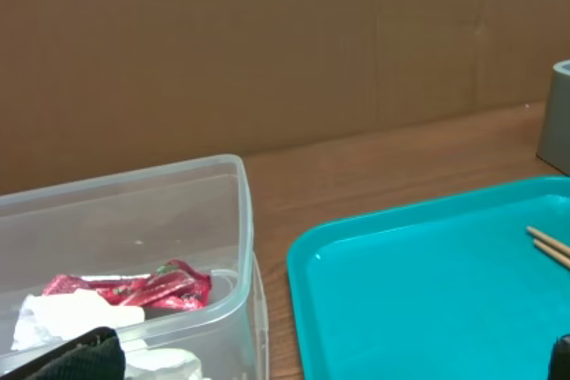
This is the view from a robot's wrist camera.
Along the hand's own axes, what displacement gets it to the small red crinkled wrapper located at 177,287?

left by 4.7 inches; down by 5.3 inches; forward by 7.7 inches

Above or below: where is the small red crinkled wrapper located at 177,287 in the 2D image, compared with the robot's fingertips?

above

